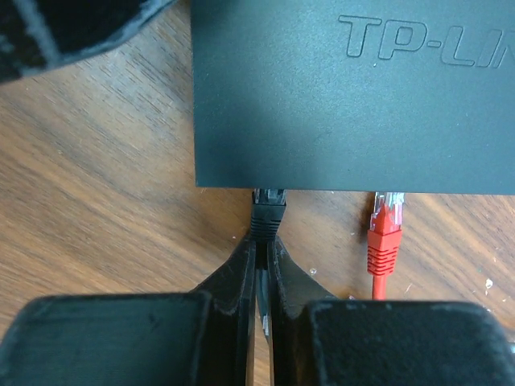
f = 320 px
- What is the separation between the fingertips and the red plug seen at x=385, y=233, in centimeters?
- Approx. 5.5 cm.
